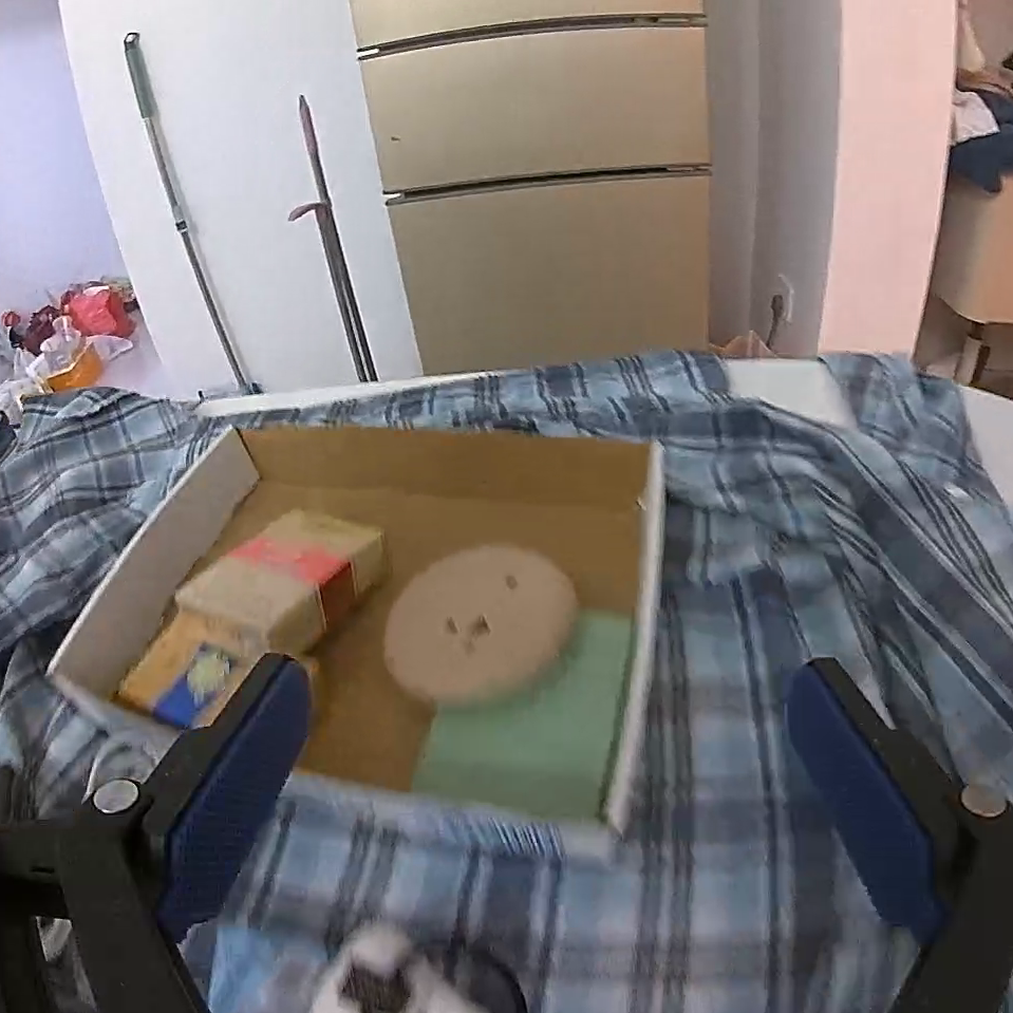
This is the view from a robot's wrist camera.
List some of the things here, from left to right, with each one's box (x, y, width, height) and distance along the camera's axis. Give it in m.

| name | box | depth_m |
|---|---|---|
| open cardboard box | [50, 427, 614, 431] | 0.327 |
| round beige sponge | [383, 545, 195, 161] | 0.250 |
| green square sponge | [412, 612, 221, 209] | 0.221 |

